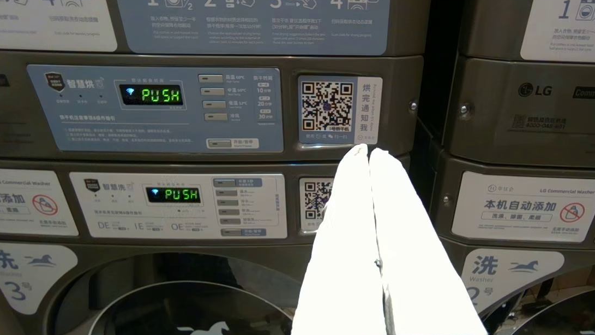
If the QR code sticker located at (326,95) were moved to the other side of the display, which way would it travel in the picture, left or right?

Left

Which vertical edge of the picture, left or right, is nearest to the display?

Left

